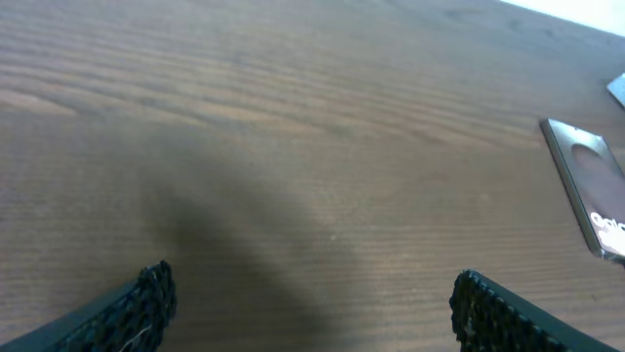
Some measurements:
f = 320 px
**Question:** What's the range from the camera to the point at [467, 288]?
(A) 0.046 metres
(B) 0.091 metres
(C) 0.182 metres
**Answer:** B

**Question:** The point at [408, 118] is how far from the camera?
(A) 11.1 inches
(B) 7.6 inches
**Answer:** A

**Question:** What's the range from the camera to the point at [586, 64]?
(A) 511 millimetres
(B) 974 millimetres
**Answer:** A

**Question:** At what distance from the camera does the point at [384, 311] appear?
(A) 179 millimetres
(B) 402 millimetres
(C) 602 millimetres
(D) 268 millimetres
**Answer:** A

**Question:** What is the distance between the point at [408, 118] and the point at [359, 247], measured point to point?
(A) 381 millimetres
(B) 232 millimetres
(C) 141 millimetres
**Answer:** C

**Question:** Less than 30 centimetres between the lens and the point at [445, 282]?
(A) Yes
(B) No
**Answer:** A

